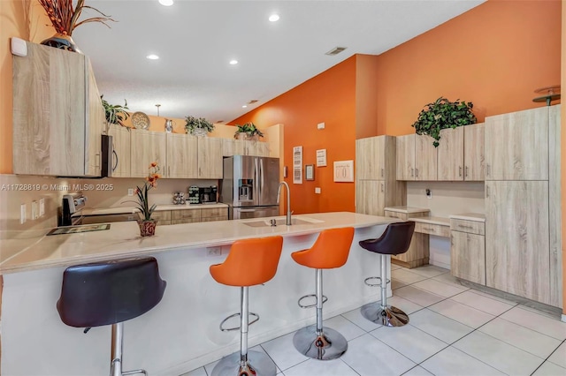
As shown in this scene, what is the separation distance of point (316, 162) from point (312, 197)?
0.74 m

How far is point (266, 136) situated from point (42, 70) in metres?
5.04

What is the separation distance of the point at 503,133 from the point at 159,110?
7.57m

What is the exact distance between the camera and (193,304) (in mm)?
2012

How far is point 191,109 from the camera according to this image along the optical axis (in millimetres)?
7594

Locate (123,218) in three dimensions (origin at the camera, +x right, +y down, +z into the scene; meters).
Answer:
(-2.50, 0.48, 4.22)

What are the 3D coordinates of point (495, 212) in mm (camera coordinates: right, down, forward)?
(2446, 280, 3105)

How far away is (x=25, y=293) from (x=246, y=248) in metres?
1.25

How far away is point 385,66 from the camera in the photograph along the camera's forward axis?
4.86m

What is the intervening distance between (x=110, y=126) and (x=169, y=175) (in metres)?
1.17

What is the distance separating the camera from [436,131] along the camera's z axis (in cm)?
376

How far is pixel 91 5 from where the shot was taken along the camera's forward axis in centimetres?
318

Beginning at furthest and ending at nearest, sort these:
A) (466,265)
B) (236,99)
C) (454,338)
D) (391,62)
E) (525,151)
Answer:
1. (236,99)
2. (391,62)
3. (466,265)
4. (525,151)
5. (454,338)

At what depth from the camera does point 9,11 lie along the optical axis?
1653 mm

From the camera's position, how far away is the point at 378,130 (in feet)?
16.4

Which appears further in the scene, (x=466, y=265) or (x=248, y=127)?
(x=248, y=127)

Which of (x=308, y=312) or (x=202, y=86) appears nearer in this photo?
(x=308, y=312)

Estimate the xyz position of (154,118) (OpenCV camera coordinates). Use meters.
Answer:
(-2.54, -1.37, 5.34)

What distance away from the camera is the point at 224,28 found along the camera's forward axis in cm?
377

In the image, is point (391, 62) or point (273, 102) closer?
point (391, 62)

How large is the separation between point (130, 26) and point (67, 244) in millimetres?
3158

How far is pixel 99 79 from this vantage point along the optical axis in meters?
5.23

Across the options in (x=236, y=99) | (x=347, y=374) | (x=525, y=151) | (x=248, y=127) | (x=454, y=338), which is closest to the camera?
(x=347, y=374)
